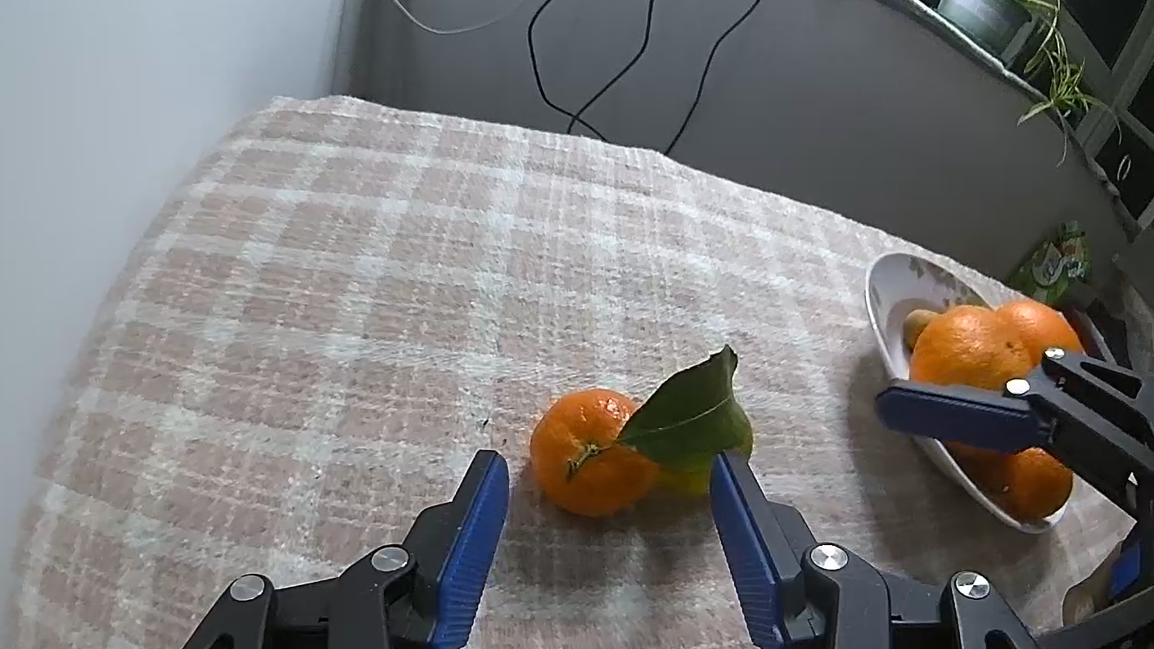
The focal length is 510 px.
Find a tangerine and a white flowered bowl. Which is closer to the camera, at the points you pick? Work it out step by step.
Tangerine: pixel (585, 473), depth ≈ 12.9 cm
White flowered bowl: pixel (899, 285), depth ≈ 25.0 cm
Depths: 12.9 < 25.0
Closer: tangerine
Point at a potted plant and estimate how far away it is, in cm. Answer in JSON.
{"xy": [985, 11], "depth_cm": 46.0}
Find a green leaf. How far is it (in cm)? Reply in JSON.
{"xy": [694, 417], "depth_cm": 12.8}
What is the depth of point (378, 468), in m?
0.13
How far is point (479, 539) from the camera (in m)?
0.09
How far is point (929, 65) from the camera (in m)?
0.49
